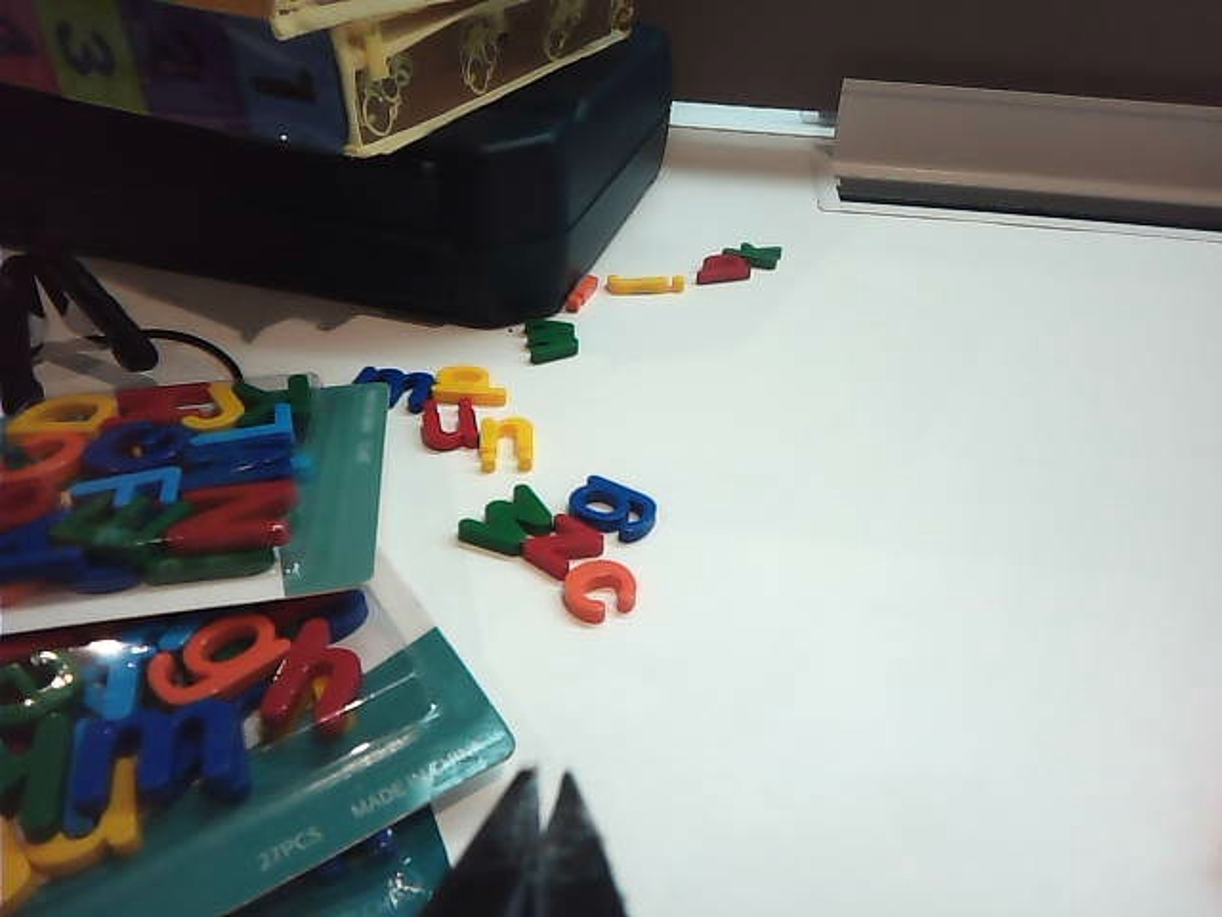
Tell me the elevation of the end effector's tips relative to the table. I'd estimate 4.7 inches.
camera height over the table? The camera is at 8.2 inches.
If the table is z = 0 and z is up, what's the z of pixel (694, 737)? Its height is 0.0 inches.
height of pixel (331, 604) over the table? It's 0.9 inches up.
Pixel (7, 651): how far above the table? It's 0.9 inches up.
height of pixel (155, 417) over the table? It's 1.3 inches up.
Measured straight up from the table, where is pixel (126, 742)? Its height is 0.9 inches.
